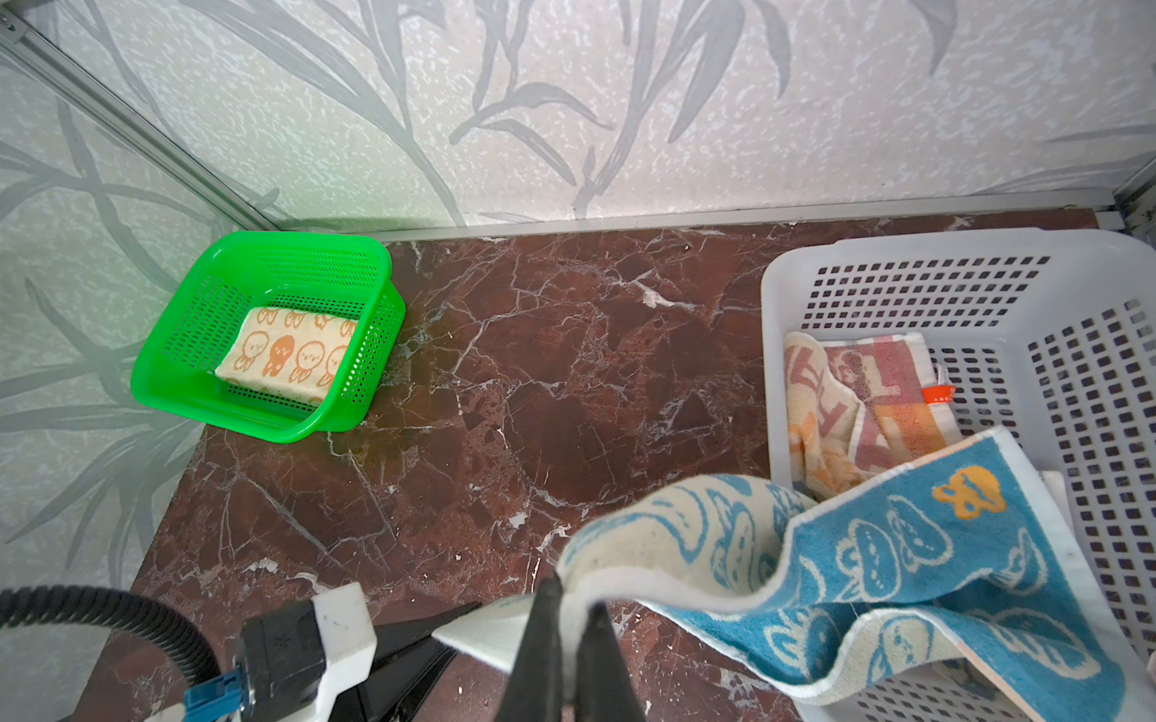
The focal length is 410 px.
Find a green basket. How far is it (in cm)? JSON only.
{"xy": [310, 272], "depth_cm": 64.5}
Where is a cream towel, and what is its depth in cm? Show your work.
Pixel: (283, 359)
Opposite edges: (274, 394), (295, 310)
Apparent size = sqrt((295 - 274)^2 + (394 - 310)^2) = 87 px
Real size ≈ 12.7 cm
Depth = focal length * real size / apparent size = 410 * 12.7 / 87 = 59.9 cm
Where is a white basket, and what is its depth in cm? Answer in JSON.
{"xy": [1025, 304], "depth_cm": 35.7}
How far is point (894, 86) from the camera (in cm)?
39.1
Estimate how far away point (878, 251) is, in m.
0.353
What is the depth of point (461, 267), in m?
0.616
